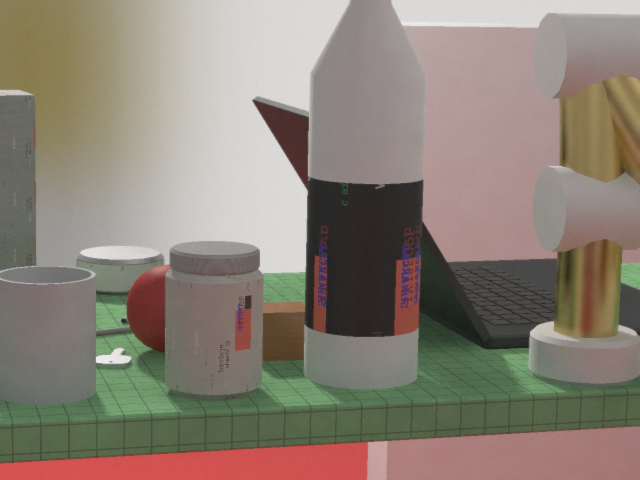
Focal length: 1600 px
1. What's the camera's distance to the jar at (x=214, y=320)? A rough figure will do. Don't use digits.
One hundred fourteen centimetres
2. The key at (x=114, y=360) nearer to the lens than the can at (x=118, y=266)? (yes/no)
Yes
3. Let me know whether the block at (x=283, y=331) is farther from the camera than 170 centimetres. (yes/no)
No
4. I'd like to know which is nearer the camera: the spot at (x=398, y=363) or the spot at (x=512, y=225).
The spot at (x=398, y=363)
5. Is the spot at (x=422, y=322) nearer the camera than the spot at (x=382, y=13) is? (yes/no)
No
6. Would you say the spot at (x=523, y=155) lies more than 430 centimetres from where the camera is? (yes/no)
No
7. Any idea how far the block at (x=283, y=331) is from the can at (x=118, y=266)? A rough figure will do. Don't use digits.
Twenty-nine centimetres
8. Depth estimate for the spot at (x=622, y=308), please. A rough figure will do. Don't use digits.
One hundred forty-six centimetres
